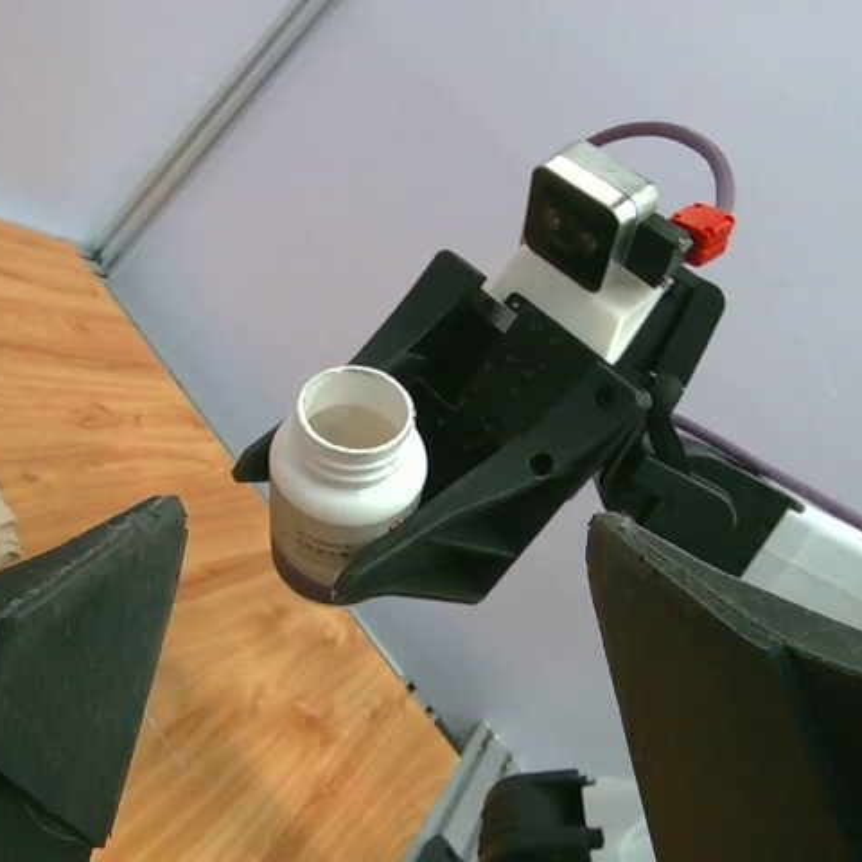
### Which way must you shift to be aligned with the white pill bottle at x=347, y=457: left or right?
left

